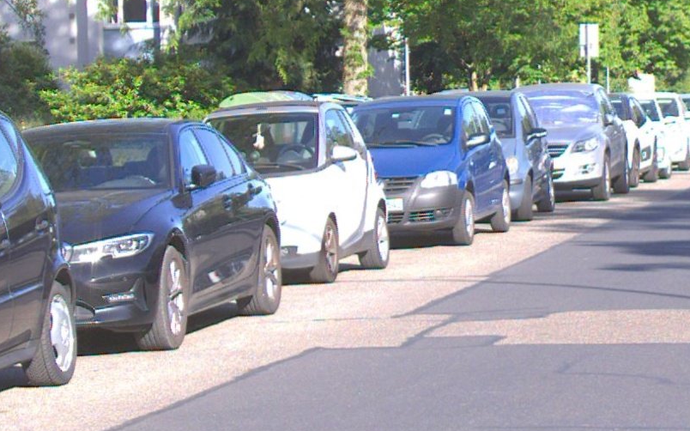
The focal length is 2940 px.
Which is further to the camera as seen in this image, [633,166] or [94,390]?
[633,166]

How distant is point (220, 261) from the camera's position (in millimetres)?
18768

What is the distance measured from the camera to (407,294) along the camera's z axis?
22.6m

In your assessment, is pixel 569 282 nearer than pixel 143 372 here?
No

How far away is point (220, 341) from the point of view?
18896mm

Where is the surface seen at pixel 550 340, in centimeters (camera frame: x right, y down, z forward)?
(124, 75, 1785)

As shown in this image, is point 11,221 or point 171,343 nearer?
point 11,221

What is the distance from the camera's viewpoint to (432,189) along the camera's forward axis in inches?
1168

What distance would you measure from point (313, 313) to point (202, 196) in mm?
2328

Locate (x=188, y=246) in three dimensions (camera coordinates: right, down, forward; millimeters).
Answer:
(-957, 192, 18025)

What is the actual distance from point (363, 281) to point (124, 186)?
6118mm

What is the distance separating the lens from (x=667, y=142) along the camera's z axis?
4634 cm

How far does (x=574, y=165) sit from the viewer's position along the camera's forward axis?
3687cm

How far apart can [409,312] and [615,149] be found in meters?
19.5

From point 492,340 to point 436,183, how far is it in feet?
38.3

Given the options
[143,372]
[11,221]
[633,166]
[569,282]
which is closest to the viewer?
[11,221]

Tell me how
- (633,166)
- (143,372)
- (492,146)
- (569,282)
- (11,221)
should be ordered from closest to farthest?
(11,221) < (143,372) < (569,282) < (492,146) < (633,166)

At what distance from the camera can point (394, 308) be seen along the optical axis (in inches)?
830

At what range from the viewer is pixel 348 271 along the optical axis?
24742mm

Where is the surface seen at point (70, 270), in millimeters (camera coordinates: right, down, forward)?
(-1459, 292, 15665)

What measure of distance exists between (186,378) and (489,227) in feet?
45.9

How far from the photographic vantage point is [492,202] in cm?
2996

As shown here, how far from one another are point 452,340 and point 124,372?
2355mm
